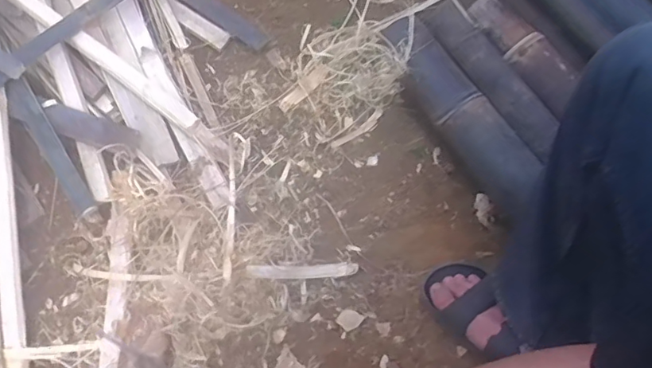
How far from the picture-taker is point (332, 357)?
0.75 m

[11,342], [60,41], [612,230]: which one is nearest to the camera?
[612,230]

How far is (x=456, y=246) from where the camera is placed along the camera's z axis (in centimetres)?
80.2

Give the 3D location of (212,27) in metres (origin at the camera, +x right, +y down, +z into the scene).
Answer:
(-0.203, -0.279, 0.948)

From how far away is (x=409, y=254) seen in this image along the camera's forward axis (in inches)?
31.99

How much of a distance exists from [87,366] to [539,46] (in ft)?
2.66

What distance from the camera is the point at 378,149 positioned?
0.88m

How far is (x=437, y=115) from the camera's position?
82.1 cm

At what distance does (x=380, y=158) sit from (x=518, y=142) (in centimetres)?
21.4

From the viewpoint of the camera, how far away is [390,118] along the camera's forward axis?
0.88 meters

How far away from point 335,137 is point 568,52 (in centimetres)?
38.3

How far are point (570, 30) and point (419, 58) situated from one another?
0.22m

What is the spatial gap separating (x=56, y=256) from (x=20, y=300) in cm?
8.2

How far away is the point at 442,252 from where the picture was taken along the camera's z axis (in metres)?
0.81

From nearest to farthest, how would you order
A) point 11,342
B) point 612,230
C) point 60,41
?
point 612,230
point 11,342
point 60,41

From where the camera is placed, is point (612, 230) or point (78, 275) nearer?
point (612, 230)

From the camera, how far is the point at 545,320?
574 millimetres

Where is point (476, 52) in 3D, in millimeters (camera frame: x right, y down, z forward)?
(234, -203, 824)

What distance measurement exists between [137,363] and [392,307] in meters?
0.36

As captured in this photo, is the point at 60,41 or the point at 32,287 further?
the point at 60,41

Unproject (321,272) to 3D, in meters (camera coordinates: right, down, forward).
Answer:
(-0.007, 0.133, 0.799)

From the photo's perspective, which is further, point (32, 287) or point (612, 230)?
point (32, 287)

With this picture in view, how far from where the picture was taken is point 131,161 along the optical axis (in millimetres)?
823
